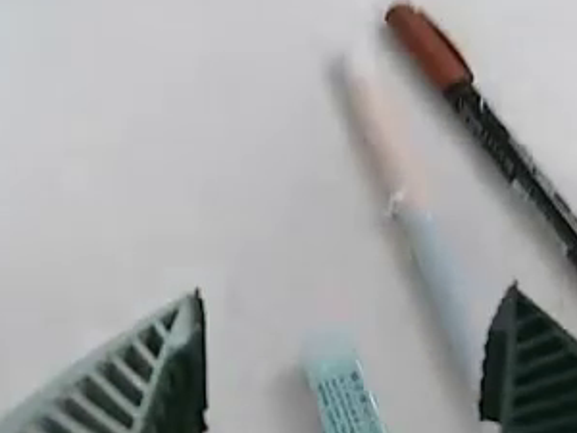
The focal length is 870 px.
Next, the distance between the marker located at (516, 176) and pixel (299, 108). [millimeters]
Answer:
85mm
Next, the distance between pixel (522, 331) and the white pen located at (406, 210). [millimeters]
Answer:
191mm
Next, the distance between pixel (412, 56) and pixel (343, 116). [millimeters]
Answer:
35mm
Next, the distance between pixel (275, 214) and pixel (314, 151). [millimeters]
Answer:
29mm
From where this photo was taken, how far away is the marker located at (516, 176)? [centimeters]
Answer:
31.2cm
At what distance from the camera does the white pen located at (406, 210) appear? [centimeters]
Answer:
31.1cm
